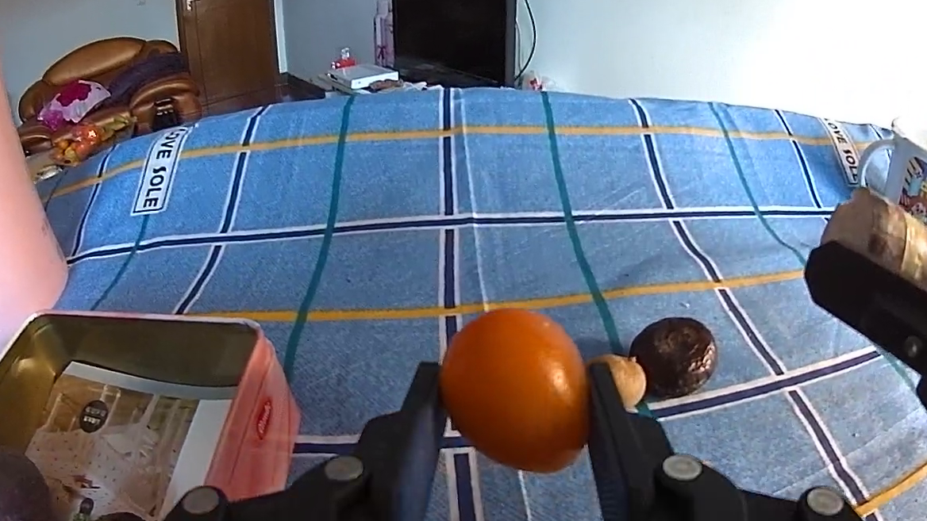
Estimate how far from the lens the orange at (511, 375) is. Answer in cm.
Close to 10.0 cm.
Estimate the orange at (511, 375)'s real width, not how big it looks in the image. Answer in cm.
That'd be about 3.3 cm.
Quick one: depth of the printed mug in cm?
Estimated at 30.4 cm.
